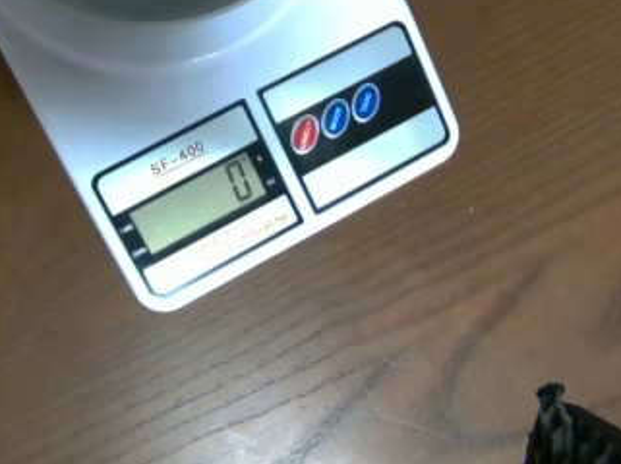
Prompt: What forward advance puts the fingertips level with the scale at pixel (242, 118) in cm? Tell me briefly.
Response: Roughly 16.8 cm ahead of the tips.

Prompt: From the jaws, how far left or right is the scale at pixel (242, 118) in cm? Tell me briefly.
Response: Just about 0.4 cm to the right.

